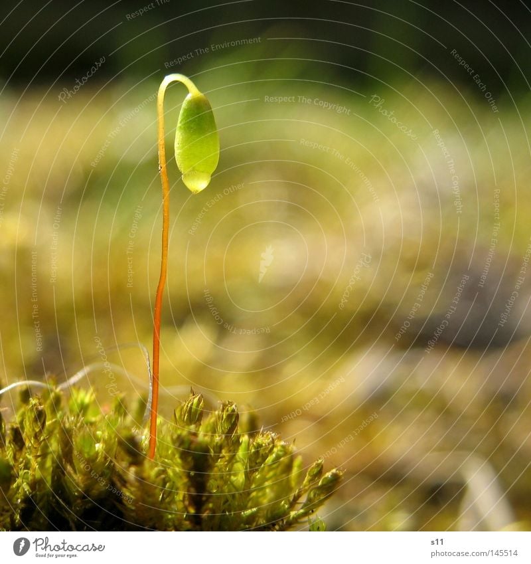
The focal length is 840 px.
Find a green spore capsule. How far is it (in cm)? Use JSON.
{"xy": [196, 142], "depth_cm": 2.9}
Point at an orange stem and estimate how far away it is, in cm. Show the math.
Position in the image: (163, 255)
Opposite edges: (152, 457), (171, 74)
Span in pixels = √((171 − 152)² + (457 − 74)²) = 383 px
True span ≈ 1.3 cm
Distance from the camera = focal length × true span ÷ span in pixels = 840 × 1.3 ÷ 383 = 2.9 cm
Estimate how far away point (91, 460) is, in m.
0.030
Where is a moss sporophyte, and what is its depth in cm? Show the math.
Position in the image: (193, 178)
Opposite edges: (148, 454), (193, 85)
Span in pixels = √((193 − 148)² + (454 − 85)²) = 372 px
True span ≈ 1.3 cm
Distance from the camera = focal length × true span ÷ span in pixels = 840 × 1.3 ÷ 372 = 2.9 cm
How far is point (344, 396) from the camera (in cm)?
4.3
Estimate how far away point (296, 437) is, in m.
0.040
